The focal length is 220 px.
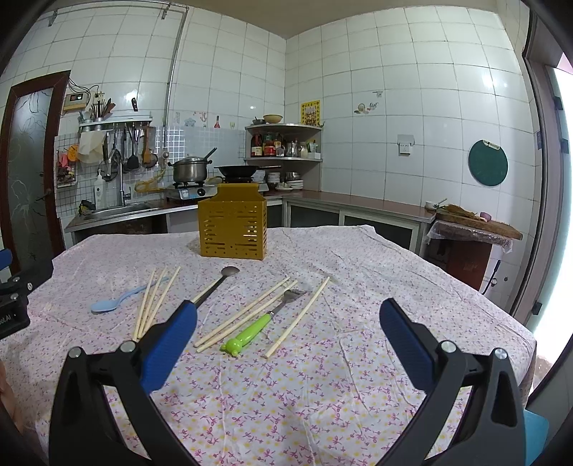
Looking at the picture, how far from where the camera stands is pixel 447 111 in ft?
3.790

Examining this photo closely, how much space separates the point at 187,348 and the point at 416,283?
1.333 feet

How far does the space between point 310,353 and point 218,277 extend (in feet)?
0.803

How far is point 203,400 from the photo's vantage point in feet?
0.503

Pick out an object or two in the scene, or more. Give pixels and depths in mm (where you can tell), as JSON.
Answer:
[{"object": "light blue spoon", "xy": [111, 303], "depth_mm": 269}, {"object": "round green board", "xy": [487, 163]}, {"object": "green-handled fork", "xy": [258, 328], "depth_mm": 262}, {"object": "dark-handled metal spoon", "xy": [218, 281], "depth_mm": 385}, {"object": "yellow slotted utensil holder", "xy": [232, 226], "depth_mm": 482}, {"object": "floral cloth", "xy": [357, 272], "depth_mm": 430}]

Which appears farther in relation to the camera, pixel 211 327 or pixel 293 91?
pixel 293 91

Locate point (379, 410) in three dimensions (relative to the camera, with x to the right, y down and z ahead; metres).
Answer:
(0.085, 0.161, 0.142)

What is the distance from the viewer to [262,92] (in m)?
2.004

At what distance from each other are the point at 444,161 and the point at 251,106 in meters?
1.864

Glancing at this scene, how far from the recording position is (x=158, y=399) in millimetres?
140

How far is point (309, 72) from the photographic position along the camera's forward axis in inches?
75.67

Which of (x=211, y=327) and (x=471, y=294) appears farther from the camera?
(x=471, y=294)

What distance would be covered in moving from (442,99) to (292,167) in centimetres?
165.1

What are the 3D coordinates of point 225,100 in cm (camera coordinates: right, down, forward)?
(-57.9, -127.3, 174.9)

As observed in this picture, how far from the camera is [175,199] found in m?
1.341

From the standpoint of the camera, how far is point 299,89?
2068 mm

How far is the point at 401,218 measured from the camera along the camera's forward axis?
1109 millimetres

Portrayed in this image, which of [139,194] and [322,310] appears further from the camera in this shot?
[139,194]
